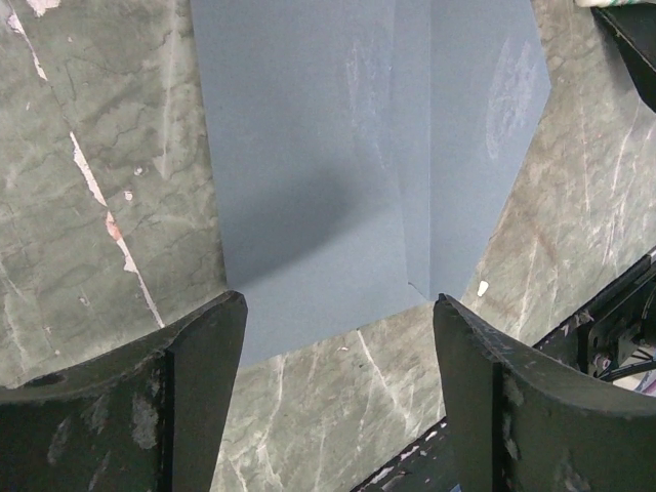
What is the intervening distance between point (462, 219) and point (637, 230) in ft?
0.727

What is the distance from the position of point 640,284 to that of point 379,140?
31.1 cm

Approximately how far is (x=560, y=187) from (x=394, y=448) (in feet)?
0.658

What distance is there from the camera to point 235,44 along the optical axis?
0.537 feet

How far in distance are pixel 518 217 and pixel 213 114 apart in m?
0.196

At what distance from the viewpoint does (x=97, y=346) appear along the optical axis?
0.164 metres

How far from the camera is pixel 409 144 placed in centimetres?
21.5

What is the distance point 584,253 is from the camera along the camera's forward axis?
1.063 ft

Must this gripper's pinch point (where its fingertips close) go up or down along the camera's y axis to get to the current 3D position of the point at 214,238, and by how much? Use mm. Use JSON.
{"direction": "up", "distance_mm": 21}

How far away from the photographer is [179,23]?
6.06 inches

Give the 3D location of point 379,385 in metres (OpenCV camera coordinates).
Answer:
(0.029, 0.077, 0.242)

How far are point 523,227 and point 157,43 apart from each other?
22.9 centimetres

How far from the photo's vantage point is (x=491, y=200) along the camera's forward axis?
255 millimetres

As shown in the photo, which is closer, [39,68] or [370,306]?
[39,68]

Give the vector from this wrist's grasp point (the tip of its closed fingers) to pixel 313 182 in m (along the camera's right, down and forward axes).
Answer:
(-0.010, -0.046, 0.043)

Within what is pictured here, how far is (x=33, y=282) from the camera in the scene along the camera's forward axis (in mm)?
150

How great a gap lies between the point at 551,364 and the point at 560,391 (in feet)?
0.063

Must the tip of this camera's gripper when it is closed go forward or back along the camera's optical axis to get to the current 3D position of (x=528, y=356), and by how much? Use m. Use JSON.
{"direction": "back", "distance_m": 0.060}

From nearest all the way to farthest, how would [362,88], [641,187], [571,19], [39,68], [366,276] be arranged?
[39,68]
[362,88]
[366,276]
[571,19]
[641,187]

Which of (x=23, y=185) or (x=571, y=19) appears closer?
(x=23, y=185)

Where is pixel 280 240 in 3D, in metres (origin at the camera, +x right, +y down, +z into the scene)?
(-0.020, -0.002, 0.190)

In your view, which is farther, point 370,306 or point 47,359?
point 370,306

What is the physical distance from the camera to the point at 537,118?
0.261 meters

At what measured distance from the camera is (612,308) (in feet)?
1.150

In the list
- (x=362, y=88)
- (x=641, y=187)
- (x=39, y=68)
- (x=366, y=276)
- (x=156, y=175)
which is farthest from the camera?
(x=641, y=187)

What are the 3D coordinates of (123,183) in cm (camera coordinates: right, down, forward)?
(-7.0, -2.1, 15.6)

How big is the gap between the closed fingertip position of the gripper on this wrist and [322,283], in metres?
0.057
